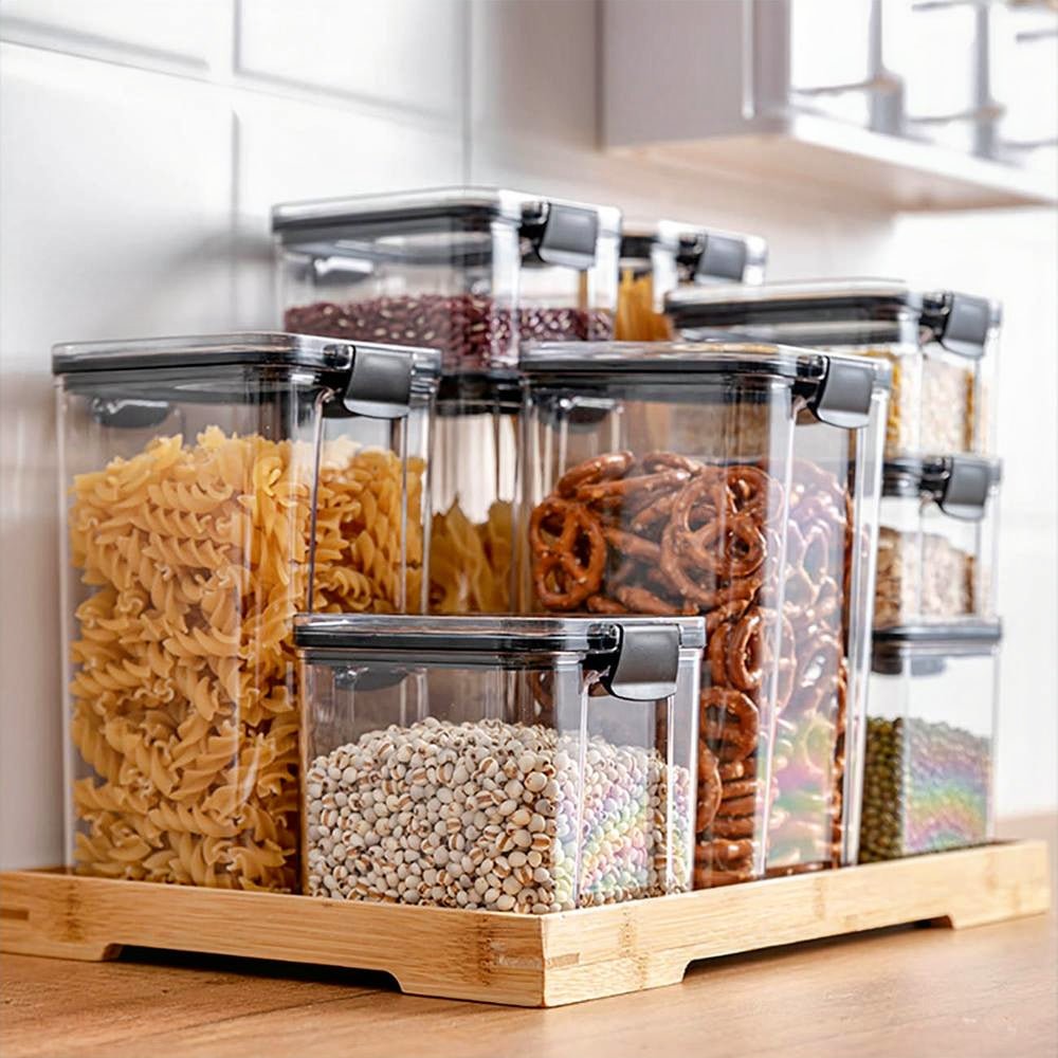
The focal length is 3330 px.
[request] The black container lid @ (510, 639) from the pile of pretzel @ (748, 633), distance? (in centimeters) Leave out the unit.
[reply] 11.4
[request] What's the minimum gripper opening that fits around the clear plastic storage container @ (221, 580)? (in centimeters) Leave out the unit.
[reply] 12.7
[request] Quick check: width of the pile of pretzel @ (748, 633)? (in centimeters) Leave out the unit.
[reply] 10.7
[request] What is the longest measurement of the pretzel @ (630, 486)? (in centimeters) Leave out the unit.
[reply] 4.1
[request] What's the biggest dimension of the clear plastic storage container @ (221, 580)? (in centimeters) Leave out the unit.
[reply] 19.5
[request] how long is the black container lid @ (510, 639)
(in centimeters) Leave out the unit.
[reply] 13.6
